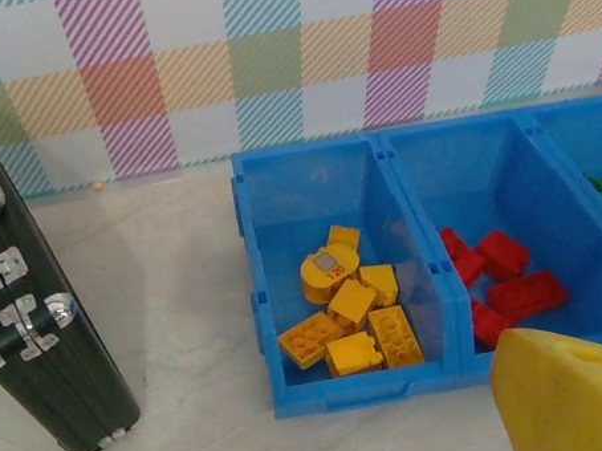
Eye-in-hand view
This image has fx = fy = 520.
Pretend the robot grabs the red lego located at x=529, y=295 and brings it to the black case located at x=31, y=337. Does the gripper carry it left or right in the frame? left
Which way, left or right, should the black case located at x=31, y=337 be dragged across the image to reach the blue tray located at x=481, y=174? right
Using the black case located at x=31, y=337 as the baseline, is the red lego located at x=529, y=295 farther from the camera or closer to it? farther
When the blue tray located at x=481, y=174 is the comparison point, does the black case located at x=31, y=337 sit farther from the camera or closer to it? closer
